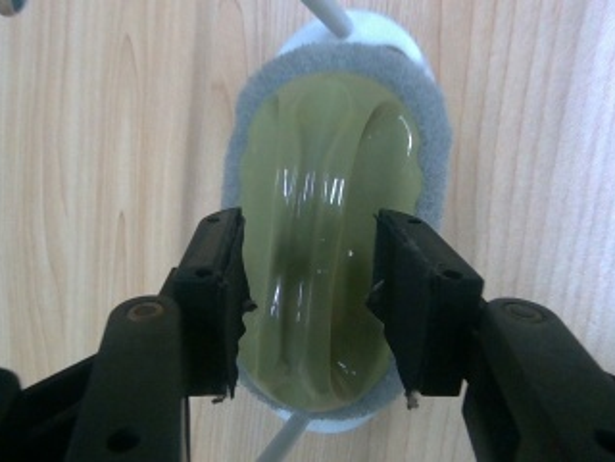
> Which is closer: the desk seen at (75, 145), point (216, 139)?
Point (216, 139)
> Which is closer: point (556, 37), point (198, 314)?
Point (198, 314)
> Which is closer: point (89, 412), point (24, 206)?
Point (89, 412)
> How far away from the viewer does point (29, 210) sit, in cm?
26.2 cm
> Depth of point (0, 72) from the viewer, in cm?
25.8 cm
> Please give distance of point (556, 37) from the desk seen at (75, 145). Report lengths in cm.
24.6 cm
